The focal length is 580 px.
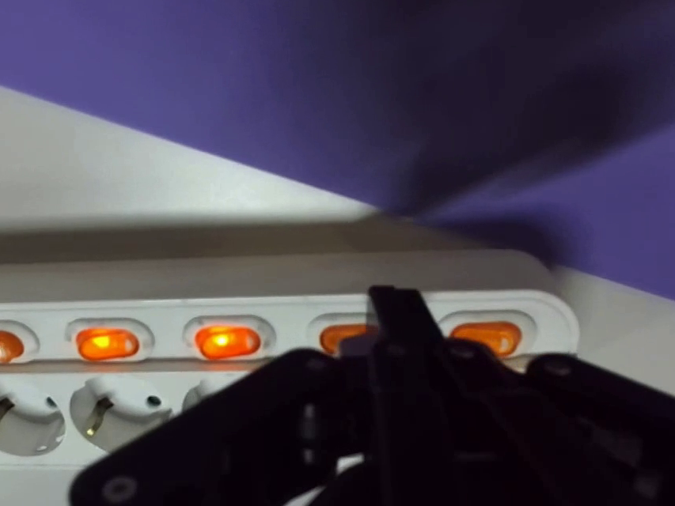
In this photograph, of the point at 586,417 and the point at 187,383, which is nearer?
the point at 586,417

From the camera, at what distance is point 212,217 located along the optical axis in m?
0.21

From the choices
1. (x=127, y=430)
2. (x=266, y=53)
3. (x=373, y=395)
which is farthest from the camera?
(x=127, y=430)

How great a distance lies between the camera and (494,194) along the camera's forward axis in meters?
0.21

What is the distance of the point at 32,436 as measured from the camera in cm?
21.5

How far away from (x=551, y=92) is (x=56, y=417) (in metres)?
0.21

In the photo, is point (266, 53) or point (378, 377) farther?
point (266, 53)

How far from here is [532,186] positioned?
0.21 metres

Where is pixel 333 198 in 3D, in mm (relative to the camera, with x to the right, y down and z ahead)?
(-2, -20, 210)

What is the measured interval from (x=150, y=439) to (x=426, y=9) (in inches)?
5.86

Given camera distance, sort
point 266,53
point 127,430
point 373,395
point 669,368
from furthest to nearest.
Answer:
point 669,368, point 127,430, point 266,53, point 373,395

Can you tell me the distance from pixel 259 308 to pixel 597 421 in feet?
0.34

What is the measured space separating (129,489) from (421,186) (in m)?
0.15

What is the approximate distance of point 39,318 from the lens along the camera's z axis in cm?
18.5

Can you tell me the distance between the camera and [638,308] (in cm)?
23.3

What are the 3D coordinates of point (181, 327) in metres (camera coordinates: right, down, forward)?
(-0.052, 0.025, 0.188)

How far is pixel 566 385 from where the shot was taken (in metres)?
0.12

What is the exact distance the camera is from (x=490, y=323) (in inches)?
7.33

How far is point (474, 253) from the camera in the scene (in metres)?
0.20

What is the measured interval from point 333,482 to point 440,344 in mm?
52

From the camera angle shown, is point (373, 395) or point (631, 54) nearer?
point (373, 395)

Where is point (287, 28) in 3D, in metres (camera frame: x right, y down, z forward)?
(-0.016, -0.071, 0.182)

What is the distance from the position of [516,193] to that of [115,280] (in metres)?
0.14
